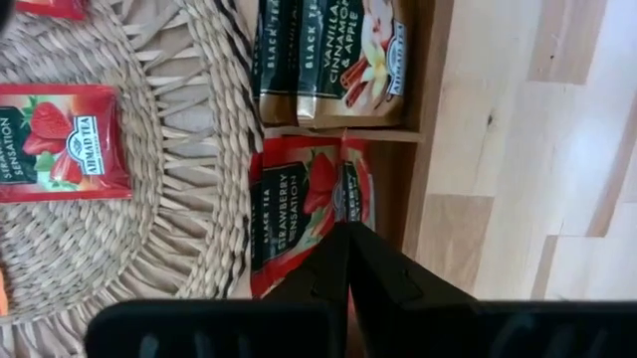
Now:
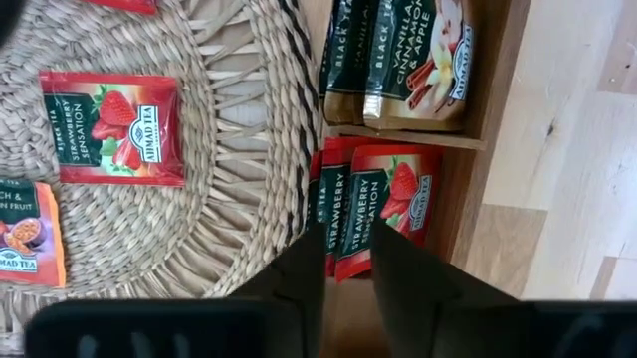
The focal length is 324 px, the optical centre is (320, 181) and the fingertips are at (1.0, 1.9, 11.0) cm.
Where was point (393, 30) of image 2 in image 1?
[321, 30]
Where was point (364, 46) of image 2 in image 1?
[294, 46]
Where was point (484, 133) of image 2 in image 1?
[422, 126]
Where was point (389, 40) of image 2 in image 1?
[317, 40]
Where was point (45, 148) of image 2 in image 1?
out of view
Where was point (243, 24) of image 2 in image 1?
[180, 28]
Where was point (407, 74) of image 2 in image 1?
[341, 72]
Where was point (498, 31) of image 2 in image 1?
[428, 27]
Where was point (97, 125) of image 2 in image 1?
[28, 140]
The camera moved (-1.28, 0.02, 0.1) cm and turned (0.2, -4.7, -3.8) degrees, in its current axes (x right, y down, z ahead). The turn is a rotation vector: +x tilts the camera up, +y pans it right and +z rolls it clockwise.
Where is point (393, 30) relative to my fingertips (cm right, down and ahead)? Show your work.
In image 1: (321, 30)
Lens distortion: small
With the camera's turn undone = (321, 30) rotated by (-0.2, 4.7, 3.8) degrees = (358, 32)
Shift in x = 358 − 393 = -35 px
Pixels from centre = 358 − 320 = 38 px
Depth = (focal length × move right − pixels from centre × move ahead) / shift = (324 × (-1.28) − 38 × 0.1) / (-35) = (-414.72 − 3.8) / (-35) = -418.52 / (-35) = 12.0 cm
Right of the camera = (x − centre x) × depth / focal length = (393 − 320) × 12.0 / 324 = 2.7 cm
Down from the camera = (y − centre y) × depth / focal length = (30 − 181) × 12.0 / 324 = -5.6 cm
From the fingertips = (right, down, depth) − fingertips = (2.7, -5.6, 12.0) − (1.0, 1.9, 11.0) = (1.7, -7.5, 1.0) cm
Between the fingers? no
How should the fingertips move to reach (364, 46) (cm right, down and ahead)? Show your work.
In image 1: (294, 46)
Lens distortion: small
With the camera's turn undone = (294, 46) rotated by (-0.2, 4.7, 3.8) degrees = (330, 47)
Shift in x = 330 − 364 = -34 px
Pixels from centre = 330 − 320 = 10 px
Depth = (focal length × move right − pixels from centre × move ahead) / shift = (324 × (-1.28) − 10 × 0.1) / (-34) = (-414.72 − 1) / (-34) = -415.72 / (-34) = 12.2 cm
Right of the camera = (x − centre x) × depth / focal length = (364 − 320) × 12.2 / 324 = 1.7 cm
Down from the camera = (y − centre y) × depth / focal length = (46 − 181) × 12.2 / 324 = -5.1 cm
From the fingertips = (right, down, depth) − fingertips = (1.7, -5.1, 12.2) − (1.0, 1.9, 11.0) = (0.7, -7.0, 1.2) cm
Between the fingers? no
